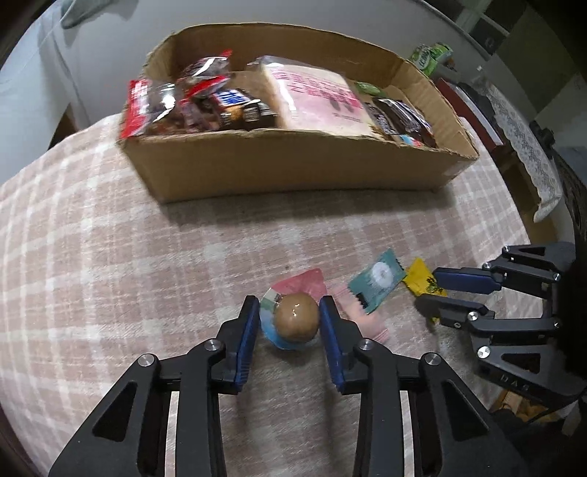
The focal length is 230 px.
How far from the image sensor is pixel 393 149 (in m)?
0.109

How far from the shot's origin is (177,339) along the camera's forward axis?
0.111m

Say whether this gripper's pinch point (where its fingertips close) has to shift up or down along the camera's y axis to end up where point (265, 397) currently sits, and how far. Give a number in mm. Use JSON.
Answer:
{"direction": "down", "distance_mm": 54}

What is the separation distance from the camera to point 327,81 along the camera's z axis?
0.503ft

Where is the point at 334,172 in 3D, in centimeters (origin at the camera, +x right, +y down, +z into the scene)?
(2.7, -4.4, 13.2)

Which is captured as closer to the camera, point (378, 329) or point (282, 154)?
point (282, 154)

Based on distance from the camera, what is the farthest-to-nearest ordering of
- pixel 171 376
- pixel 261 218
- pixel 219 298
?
pixel 261 218 > pixel 219 298 > pixel 171 376

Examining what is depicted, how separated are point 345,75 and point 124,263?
0.287m

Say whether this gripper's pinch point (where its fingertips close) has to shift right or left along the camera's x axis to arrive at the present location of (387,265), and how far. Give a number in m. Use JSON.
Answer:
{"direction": "right", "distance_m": 0.069}

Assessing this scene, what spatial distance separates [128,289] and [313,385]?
128 mm

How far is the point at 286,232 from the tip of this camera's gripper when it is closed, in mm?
45

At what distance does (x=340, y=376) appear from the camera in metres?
0.068

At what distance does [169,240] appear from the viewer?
0.420ft

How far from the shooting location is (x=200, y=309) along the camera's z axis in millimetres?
120

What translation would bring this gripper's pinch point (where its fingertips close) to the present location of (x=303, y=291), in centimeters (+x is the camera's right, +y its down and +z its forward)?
(0.9, -0.6, 0.3)

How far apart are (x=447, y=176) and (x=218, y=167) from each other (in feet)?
0.598

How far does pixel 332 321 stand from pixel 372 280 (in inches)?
2.20

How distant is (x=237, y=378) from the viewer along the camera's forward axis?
6.6 cm

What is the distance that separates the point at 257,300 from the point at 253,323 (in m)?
0.019

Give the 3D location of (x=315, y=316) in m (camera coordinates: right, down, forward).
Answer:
(0.013, 0.037, 0.112)

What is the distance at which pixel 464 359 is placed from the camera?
5.37 inches

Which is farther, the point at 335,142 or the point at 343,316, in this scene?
the point at 343,316

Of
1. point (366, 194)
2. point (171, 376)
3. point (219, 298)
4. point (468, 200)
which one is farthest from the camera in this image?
point (468, 200)

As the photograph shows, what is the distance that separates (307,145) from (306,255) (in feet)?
0.225

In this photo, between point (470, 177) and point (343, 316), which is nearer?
point (343, 316)

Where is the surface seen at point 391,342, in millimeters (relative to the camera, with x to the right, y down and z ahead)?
(69, 67, 132)

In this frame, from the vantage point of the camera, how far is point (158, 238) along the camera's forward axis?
0.127 meters
